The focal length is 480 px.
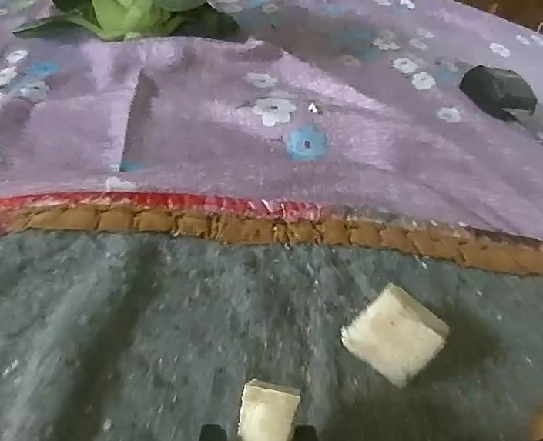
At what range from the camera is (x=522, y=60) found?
1.429 feet

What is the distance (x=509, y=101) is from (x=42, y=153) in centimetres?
30.6

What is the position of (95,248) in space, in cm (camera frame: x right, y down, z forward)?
(-6.5, 0.9, 17.0)

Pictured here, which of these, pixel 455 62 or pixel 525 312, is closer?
pixel 525 312

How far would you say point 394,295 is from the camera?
14.7 cm

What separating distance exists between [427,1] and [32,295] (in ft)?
1.750

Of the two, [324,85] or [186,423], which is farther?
[324,85]

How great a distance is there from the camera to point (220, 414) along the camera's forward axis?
13.6 centimetres

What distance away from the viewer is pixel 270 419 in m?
0.103

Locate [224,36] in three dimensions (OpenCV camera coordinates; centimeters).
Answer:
(-3.3, -13.8, 33.3)

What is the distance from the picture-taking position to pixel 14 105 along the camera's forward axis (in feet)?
0.822

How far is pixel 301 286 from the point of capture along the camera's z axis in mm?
173

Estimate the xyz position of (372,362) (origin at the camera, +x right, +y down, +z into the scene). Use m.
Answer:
(0.033, 0.045, 0.145)

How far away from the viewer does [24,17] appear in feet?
1.172

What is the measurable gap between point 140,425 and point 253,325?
2.02 inches

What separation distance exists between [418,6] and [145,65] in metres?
0.353

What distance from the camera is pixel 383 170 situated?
0.229 metres

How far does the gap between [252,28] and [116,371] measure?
299 millimetres

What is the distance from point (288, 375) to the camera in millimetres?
149

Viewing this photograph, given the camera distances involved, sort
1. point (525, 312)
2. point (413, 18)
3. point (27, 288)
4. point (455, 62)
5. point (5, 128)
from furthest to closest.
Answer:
point (413, 18)
point (455, 62)
point (5, 128)
point (525, 312)
point (27, 288)

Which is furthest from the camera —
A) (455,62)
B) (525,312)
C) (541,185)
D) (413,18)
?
(413,18)

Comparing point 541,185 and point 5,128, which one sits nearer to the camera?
point 5,128

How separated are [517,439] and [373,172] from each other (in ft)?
0.448
